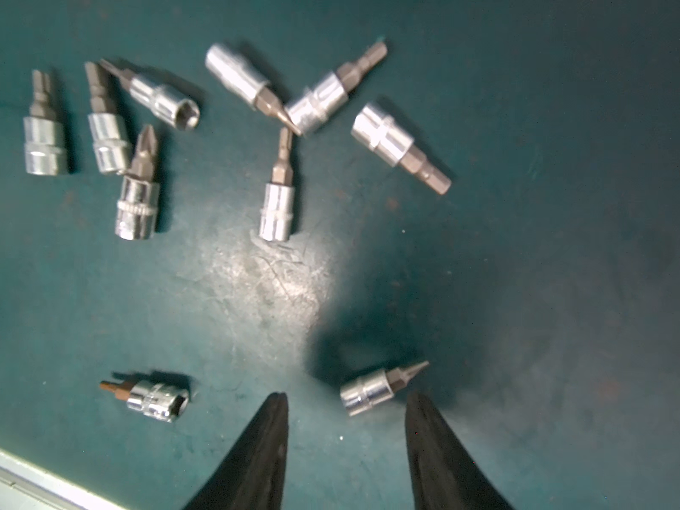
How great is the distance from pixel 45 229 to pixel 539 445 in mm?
216

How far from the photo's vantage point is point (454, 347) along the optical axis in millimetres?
108

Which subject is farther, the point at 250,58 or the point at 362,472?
the point at 362,472

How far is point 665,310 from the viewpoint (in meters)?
0.097

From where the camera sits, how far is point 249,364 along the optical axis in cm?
11.9

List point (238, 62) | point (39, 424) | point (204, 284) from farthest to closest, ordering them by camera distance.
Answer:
point (39, 424) > point (204, 284) > point (238, 62)

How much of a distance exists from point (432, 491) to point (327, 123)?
0.351 ft

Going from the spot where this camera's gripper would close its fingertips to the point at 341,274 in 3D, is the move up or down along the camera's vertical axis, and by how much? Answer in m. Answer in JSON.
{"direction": "up", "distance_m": 0.043}

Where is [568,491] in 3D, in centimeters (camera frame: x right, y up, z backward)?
(8.9, -8.6, -11.4)

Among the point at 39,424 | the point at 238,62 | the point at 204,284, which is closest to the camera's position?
the point at 238,62

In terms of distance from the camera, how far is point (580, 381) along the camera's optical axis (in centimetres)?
10.5

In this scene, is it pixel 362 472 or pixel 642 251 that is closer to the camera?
pixel 642 251

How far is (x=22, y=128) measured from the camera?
11.1cm

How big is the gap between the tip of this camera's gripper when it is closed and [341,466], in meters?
0.045

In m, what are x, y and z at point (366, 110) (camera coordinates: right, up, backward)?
(0.008, 0.043, -0.090)

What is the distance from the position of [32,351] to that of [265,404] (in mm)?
129

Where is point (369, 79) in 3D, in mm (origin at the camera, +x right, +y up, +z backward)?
(10, 54, -94)

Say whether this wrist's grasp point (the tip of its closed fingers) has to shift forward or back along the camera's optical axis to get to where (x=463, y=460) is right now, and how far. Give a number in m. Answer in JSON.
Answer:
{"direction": "back", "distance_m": 0.028}

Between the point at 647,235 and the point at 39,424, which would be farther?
the point at 39,424

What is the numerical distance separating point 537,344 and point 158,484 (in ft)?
0.581

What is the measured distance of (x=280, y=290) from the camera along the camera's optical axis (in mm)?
111

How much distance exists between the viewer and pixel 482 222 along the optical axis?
0.324ft

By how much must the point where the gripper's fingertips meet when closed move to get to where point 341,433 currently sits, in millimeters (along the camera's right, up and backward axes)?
(-3, -20, -25)

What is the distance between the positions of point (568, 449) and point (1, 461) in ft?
0.861

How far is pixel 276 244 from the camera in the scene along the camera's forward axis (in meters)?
0.108

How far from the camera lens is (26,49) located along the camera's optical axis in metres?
0.105

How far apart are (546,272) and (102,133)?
0.162 meters
